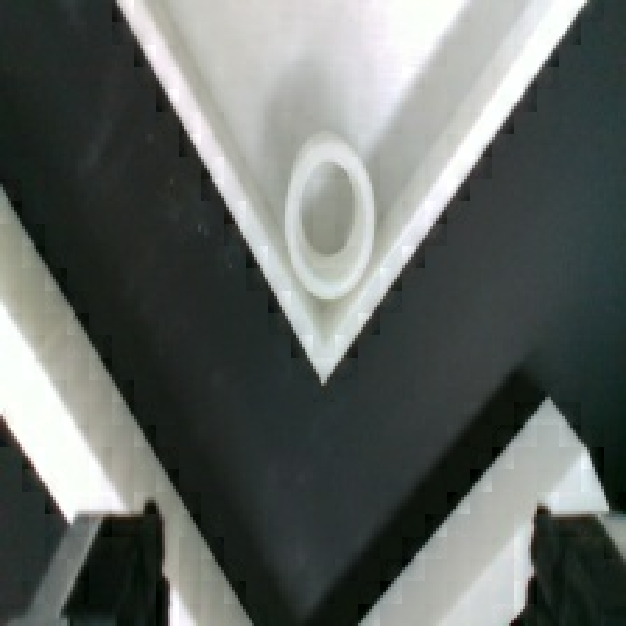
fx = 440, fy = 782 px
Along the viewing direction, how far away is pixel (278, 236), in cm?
16.9cm

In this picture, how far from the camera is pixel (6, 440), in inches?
7.6in

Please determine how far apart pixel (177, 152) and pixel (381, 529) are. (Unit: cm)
13.2cm

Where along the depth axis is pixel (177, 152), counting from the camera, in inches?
7.0in

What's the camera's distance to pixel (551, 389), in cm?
20.1cm

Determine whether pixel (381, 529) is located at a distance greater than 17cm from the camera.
yes

